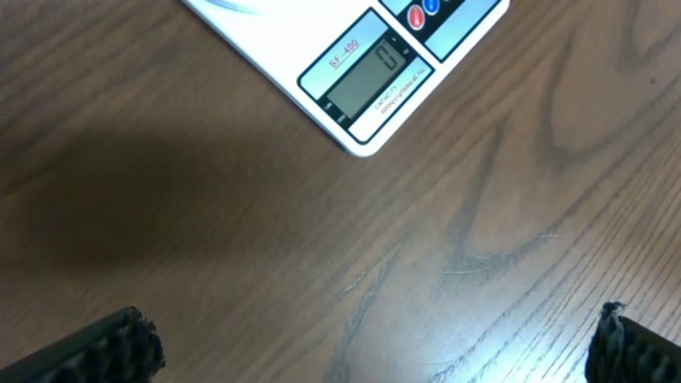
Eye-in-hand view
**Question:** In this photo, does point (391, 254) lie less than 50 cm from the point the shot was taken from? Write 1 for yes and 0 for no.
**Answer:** 1

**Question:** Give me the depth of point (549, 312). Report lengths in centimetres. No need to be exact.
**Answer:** 27

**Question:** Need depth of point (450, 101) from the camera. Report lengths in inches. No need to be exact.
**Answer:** 11

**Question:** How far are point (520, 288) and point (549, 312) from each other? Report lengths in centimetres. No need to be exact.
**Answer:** 2

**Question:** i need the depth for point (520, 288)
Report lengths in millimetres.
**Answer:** 276

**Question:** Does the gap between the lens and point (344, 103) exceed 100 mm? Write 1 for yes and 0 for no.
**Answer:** 1

